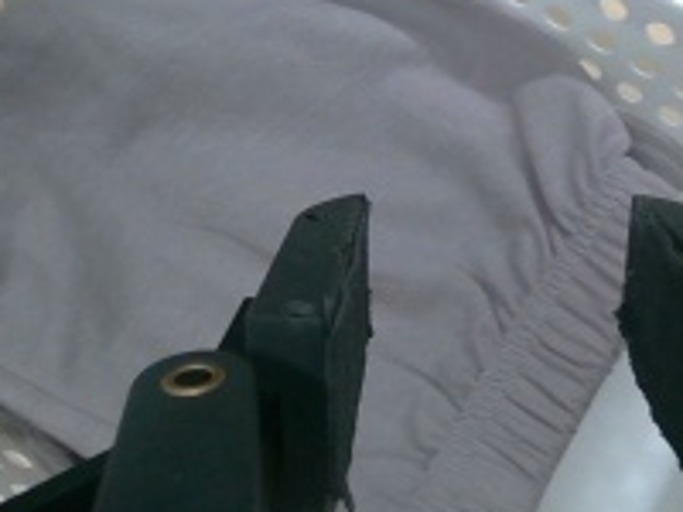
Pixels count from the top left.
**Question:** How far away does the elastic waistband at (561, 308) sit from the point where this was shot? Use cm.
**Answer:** Around 21.0 cm.

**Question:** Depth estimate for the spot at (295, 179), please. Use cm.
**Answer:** Roughly 24.5 cm from the viewpoint.

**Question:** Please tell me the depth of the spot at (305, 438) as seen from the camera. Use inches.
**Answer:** Its depth is about 3.0 in.

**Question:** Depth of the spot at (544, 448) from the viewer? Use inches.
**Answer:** The depth is 7.8 in.

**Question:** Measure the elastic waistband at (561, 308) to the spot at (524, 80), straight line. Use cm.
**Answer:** approx 7.5 cm

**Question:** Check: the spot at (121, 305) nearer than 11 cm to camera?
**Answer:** No.

